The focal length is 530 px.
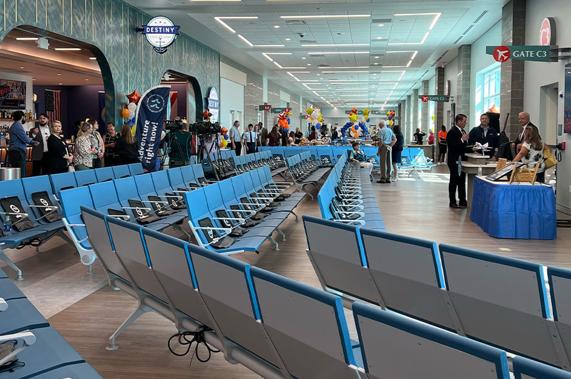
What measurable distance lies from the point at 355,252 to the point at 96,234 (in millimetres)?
1809

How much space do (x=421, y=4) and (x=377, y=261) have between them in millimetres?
10444

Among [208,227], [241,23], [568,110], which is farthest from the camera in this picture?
[241,23]

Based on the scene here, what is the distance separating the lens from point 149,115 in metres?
9.59

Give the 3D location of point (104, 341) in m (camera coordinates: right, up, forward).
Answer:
(-1.17, -0.99, 3.50)

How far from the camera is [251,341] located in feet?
7.86

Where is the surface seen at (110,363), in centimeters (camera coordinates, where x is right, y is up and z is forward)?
(-103, -102, 318)

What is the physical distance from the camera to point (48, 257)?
19.4 feet

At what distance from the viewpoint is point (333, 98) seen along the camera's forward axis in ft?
160

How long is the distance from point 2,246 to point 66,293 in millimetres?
804

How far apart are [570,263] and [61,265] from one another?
5377mm

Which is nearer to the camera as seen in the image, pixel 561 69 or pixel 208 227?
pixel 208 227

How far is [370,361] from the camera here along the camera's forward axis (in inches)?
65.7

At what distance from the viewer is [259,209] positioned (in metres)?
6.31

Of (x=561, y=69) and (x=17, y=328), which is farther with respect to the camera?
(x=561, y=69)

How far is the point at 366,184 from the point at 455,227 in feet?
5.53

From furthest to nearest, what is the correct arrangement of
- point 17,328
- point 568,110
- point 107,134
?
1. point 107,134
2. point 568,110
3. point 17,328

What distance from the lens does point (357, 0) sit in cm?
1172

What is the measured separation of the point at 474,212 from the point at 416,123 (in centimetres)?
3043

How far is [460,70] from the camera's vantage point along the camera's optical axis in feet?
62.8

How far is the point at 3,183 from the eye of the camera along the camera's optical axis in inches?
221

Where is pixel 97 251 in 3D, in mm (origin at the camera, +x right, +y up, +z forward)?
(-1354, -445, 3859)

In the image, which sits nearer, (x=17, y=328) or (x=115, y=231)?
(x=17, y=328)
